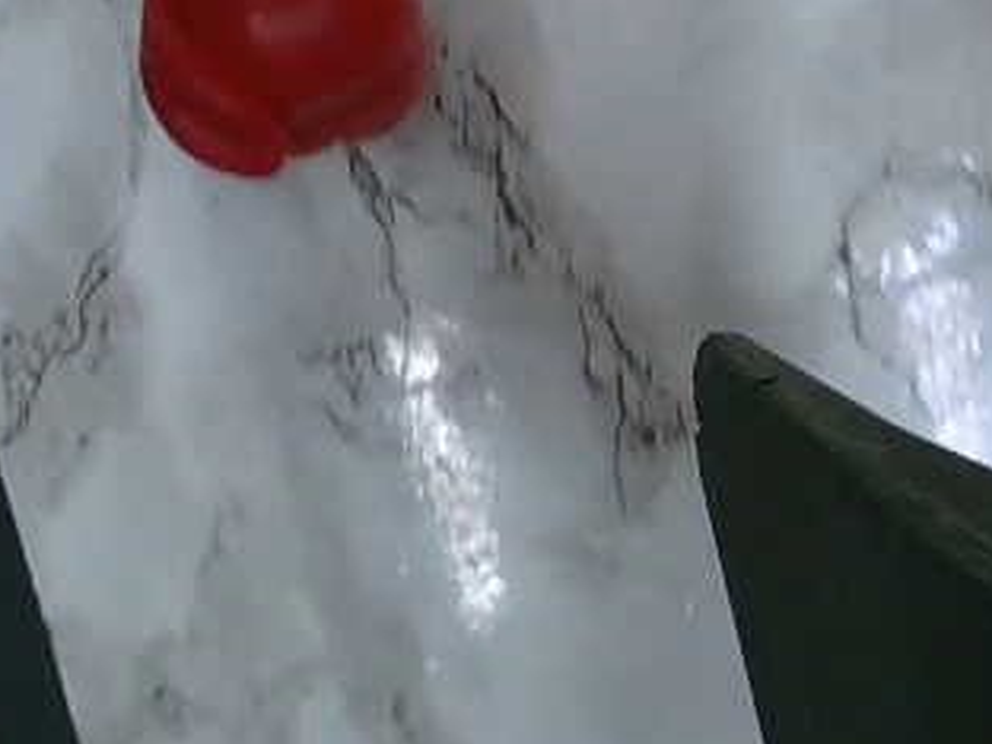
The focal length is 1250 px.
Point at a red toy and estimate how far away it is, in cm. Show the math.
Location: (290, 46)
Endpoints: (142, 52), (423, 22)
Size in the image = sqrt((423 - 142)^2 + (52 - 22)^2) = 283 px
Real size ≈ 3.6 cm
Distance = focal length * real size / size in the image = 1250 * 3.6 / 283 = 15.9 cm
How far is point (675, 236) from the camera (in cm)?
19.2
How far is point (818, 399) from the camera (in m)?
0.12
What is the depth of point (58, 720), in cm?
22.8
